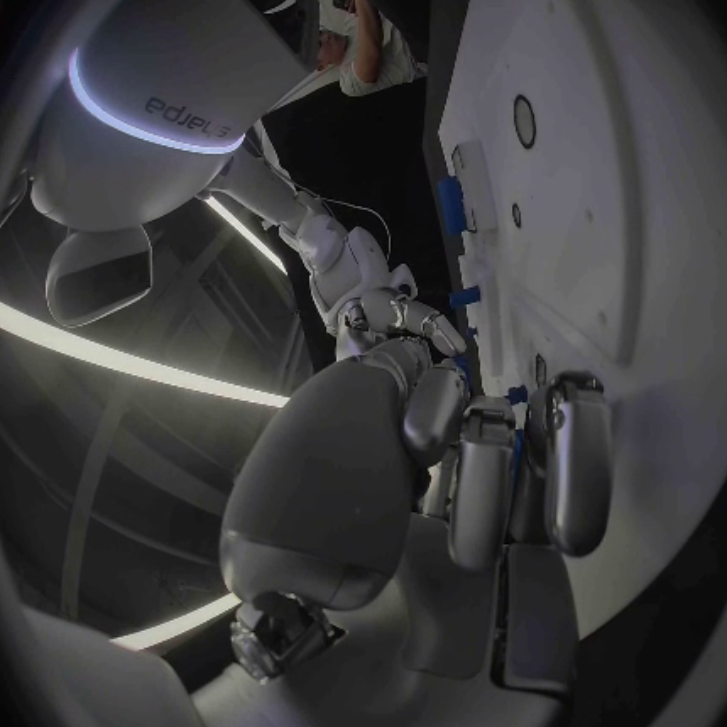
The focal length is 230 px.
What is the depth value of the spot at pixel column 536, row 234? -> 8.3cm from the camera.
how far away is the spot at pixel column 487, row 288 from the camera in this shot -> Depth: 19.1cm.
Tell me the distance between the camera and the spot at pixel column 317, row 354. -> The depth is 170.9cm.
The spot at pixel column 190, row 406 or the spot at pixel column 533, row 245: which one is farther away from the camera? -> The spot at pixel column 190, row 406, I'd say.
Could you estimate how far the spot at pixel column 481, row 180 is from the camera? -> Looks like 13.9cm.
